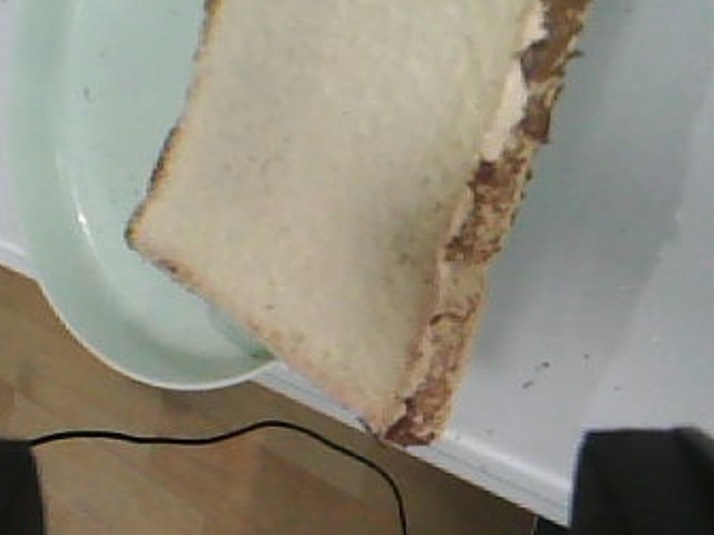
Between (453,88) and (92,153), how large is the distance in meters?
0.171

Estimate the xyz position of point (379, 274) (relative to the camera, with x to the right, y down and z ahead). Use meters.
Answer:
(0.005, 0.002, 0.219)

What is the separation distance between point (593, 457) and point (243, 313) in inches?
5.92

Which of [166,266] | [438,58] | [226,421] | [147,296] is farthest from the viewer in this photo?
[226,421]

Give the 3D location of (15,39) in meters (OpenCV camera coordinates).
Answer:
(-0.114, -0.077, 0.343)

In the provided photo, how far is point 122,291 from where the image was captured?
32.6cm

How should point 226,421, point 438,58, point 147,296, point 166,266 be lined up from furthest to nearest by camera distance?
point 226,421 → point 147,296 → point 166,266 → point 438,58

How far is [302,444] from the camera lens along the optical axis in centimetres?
138.1

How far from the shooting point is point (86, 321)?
1.046 feet

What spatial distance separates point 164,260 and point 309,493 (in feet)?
3.740

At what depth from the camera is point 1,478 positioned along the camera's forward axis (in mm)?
100

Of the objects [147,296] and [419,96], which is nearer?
[419,96]

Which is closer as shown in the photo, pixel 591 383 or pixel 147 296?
pixel 591 383

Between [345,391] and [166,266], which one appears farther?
[166,266]

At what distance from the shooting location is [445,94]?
21.2cm

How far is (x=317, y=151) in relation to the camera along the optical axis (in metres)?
0.237

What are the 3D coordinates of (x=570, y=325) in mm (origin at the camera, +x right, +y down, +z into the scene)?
(47, 13, 237)

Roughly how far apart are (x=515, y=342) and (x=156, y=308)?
12.1 centimetres

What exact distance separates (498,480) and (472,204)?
0.076 metres

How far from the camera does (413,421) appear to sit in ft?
0.695

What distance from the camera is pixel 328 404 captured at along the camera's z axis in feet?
0.919

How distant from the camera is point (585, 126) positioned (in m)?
0.238

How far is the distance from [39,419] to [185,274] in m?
1.582
